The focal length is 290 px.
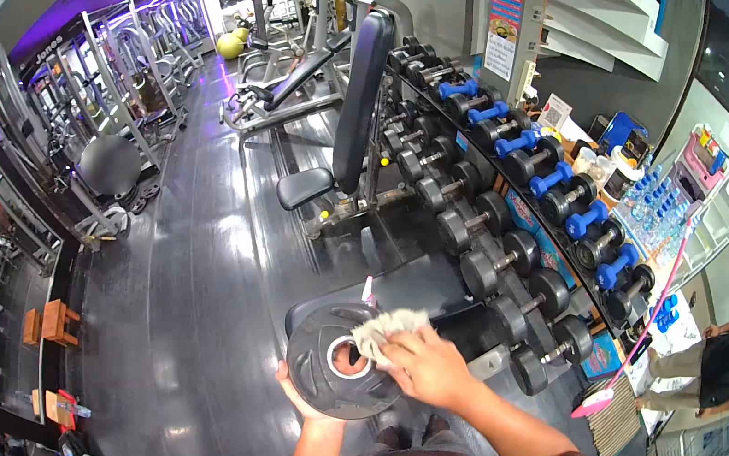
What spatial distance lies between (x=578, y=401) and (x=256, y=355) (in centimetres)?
201.4

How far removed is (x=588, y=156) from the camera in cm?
101.5

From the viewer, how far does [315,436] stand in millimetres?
341

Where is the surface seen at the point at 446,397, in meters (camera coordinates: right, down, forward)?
(0.109, 0.223, 0.316)

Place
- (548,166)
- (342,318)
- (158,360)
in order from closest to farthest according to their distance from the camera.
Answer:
1. (342,318)
2. (548,166)
3. (158,360)

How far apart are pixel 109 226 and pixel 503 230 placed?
11.256ft

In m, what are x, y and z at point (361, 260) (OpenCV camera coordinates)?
(-0.020, 0.212, 1.840)

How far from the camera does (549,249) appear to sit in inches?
64.02

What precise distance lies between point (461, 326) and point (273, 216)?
157.4 cm

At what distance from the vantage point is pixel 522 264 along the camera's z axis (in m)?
1.022

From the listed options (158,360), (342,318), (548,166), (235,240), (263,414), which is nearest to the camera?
(342,318)

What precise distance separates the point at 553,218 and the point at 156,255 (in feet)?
9.350

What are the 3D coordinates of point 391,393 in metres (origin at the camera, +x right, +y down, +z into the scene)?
(0.040, 0.237, 0.358)

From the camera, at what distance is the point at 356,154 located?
141.3 centimetres

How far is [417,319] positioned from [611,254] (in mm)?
899

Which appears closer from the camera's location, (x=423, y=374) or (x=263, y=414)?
(x=423, y=374)

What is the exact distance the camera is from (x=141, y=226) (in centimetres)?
229.1

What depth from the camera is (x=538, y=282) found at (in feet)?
3.018

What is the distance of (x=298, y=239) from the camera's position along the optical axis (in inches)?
78.72

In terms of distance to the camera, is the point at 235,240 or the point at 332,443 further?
the point at 235,240

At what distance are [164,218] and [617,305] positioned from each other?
344.5 cm

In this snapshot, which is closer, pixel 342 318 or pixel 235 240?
pixel 342 318

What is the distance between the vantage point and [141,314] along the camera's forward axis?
168.5 cm
